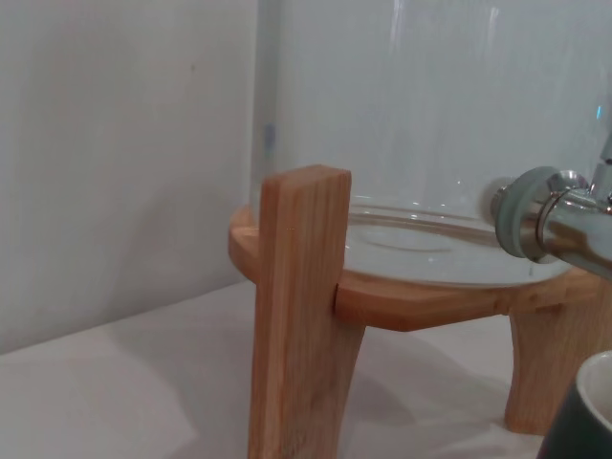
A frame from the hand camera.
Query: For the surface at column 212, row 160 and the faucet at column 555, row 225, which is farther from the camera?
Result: surface at column 212, row 160
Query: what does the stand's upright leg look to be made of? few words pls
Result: light brown wood
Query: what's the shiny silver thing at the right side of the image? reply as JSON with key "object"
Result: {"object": "spigot"}
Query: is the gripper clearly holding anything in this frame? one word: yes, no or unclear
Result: unclear
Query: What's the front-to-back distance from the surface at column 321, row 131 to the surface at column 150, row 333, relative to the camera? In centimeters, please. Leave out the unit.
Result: 15
